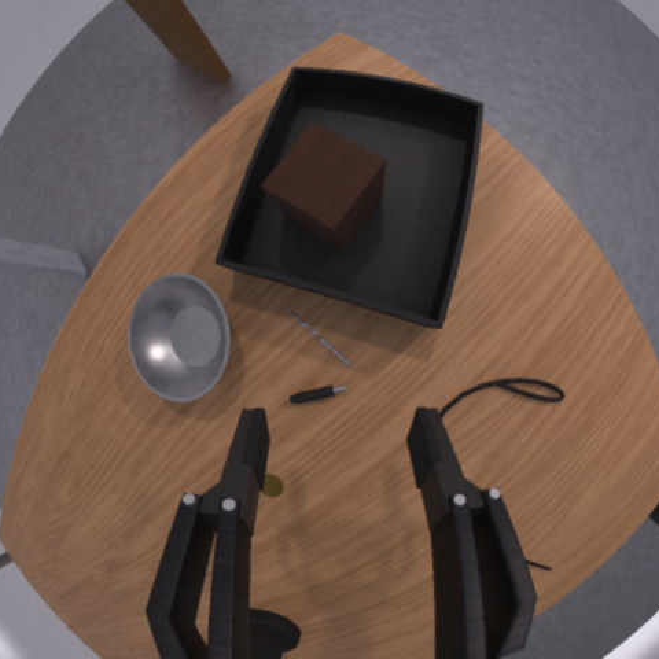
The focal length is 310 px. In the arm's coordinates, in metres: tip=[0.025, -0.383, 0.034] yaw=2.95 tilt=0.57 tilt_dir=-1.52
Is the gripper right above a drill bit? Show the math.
Drill bit: pixel (321, 339)
Going straight down, the gripper lands at: (352, 383)
Offset right in the image: about -0.024 m
Offset up in the image: about 0.035 m
Image right, in the arm's axes = (cos(yaw), sin(yaw)) = (cos(2.95), sin(2.95)) = (-0.982, 0.190)
Image up, in the arm's axes = (-sin(yaw), cos(yaw)) = (-0.190, -0.982)
Move = offset right * image right + offset up * image up = -0.024 * (-0.982, 0.190) + 0.035 * (-0.190, -0.982) = (0.017, -0.039) m
Target = tip + move = (0.025, -0.383) + (0.017, -0.039) = (0.042, -0.422) m
Distance to move = sqrt(0.017^2 + (-0.039)^2) = 0.043 m
Lined up (within 0.02 m)? 0.043 >= 0.02, so no
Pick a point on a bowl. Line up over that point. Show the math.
Bowl: pixel (179, 337)
Going straight down, the gripper lands at: (352, 383)
Offset right in the image: about -0.155 m
Offset up in the image: about 0.034 m
Image right, in the arm's axes = (cos(yaw), sin(yaw)) = (cos(2.95), sin(2.95)) = (-0.982, 0.190)
Image up, in the arm's axes = (-sin(yaw), cos(yaw)) = (-0.190, -0.982)
Move = offset right * image right + offset up * image up = -0.155 * (-0.982, 0.190) + 0.034 * (-0.190, -0.982) = (0.146, -0.063) m
Target = tip + move = (0.025, -0.383) + (0.146, -0.063) = (0.171, -0.446) m
Distance to move = sqrt(0.146^2 + (-0.063)^2) = 0.159 m
Lined up before moving (within 0.02 m)? 0.159 >= 0.02, so no
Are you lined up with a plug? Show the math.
Plug: pixel (316, 394)
Going straight down, the gripper lands at: (352, 383)
Offset right in the image: about -0.027 m
Offset up in the image: about -0.008 m
Image right, in the arm's axes = (cos(yaw), sin(yaw)) = (cos(2.95), sin(2.95)) = (-0.982, 0.190)
Image up, in the arm's axes = (-sin(yaw), cos(yaw)) = (-0.190, -0.982)
Move = offset right * image right + offset up * image up = -0.027 * (-0.982, 0.190) + (-0.008) * (-0.190, -0.982) = (0.028, 0.003) m
Target = tip + move = (0.025, -0.383) + (0.028, 0.003) = (0.053, -0.380) m
Distance to move = sqrt(0.028^2 + 0.003^2) = 0.028 m
Lined up (within 0.02 m)? 0.028 >= 0.02, so no
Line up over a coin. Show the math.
Coin: pixel (272, 486)
Going straight down, the gripper lands at: (352, 383)
Offset right in the image: about -0.067 m
Offset up in the image: about -0.101 m
Image right, in the arm's axes = (cos(yaw), sin(yaw)) = (cos(2.95), sin(2.95)) = (-0.982, 0.190)
Image up, in the arm's axes = (-sin(yaw), cos(yaw)) = (-0.190, -0.982)
Move = offset right * image right + offset up * image up = -0.067 * (-0.982, 0.190) + (-0.101) * (-0.190, -0.982) = (0.085, 0.086) m
Target = tip + move = (0.025, -0.383) + (0.085, 0.086) = (0.110, -0.297) m
Distance to move = sqrt(0.085^2 + 0.086^2) = 0.121 m
Lined up before moving (within 0.02 m)? 0.121 >= 0.02, so no
